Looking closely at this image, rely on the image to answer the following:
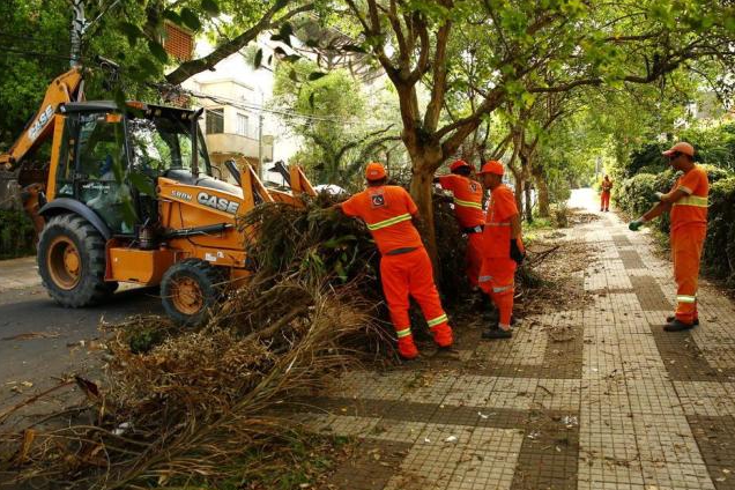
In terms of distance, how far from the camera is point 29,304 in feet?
28.5

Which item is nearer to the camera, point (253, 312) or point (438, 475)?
point (438, 475)

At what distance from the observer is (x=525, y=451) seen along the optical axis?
3.55 m

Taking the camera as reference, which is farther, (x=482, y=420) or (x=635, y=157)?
(x=635, y=157)

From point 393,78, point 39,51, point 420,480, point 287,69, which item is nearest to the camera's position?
point 287,69

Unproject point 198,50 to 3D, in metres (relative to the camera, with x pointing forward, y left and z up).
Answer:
(21.67, 5.98, 6.88)

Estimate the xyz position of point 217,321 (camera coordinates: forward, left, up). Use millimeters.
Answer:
(5037, 1233, -634)

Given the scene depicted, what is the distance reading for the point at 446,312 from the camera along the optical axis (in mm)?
6944

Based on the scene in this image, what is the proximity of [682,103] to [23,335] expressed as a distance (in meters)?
9.98

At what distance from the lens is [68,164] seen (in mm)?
8441

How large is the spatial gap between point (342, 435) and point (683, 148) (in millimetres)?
4345

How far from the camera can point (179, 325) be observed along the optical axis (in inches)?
261

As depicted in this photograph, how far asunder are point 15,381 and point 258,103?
3258 centimetres

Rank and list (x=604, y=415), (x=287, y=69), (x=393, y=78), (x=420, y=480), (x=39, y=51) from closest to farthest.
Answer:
1. (x=287, y=69)
2. (x=420, y=480)
3. (x=604, y=415)
4. (x=393, y=78)
5. (x=39, y=51)

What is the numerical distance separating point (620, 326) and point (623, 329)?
0.14 m

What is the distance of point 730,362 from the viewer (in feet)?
15.7

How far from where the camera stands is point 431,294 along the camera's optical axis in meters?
5.57

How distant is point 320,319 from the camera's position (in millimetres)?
4728

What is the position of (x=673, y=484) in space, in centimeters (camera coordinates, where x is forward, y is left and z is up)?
(307, -157, -123)

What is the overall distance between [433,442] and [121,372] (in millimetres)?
2094

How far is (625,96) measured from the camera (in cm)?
1177

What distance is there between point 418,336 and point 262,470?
2.80 metres
